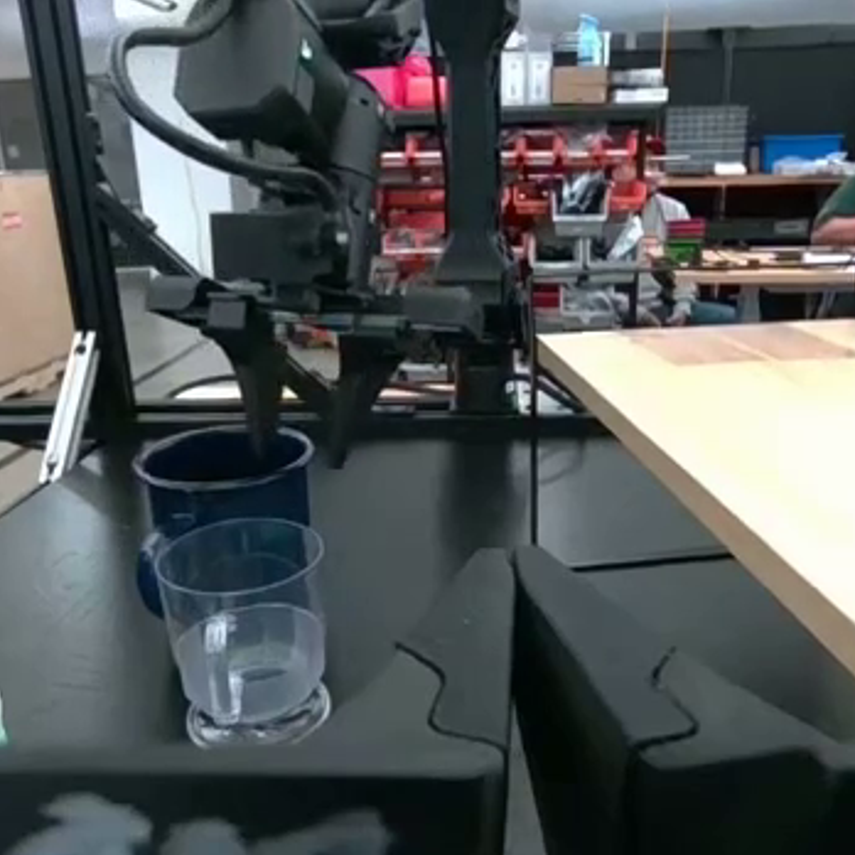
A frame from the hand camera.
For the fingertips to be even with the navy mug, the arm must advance 23.6 centimetres.
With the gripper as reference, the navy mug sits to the left.
